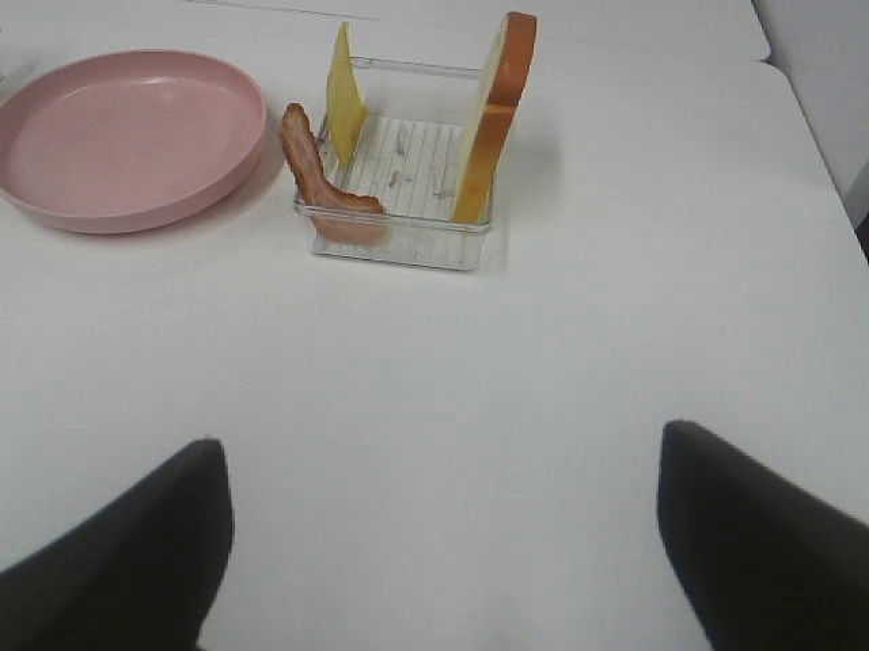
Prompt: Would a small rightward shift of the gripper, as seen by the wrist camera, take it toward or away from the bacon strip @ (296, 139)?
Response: away from

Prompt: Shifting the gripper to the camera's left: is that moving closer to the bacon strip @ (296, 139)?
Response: yes

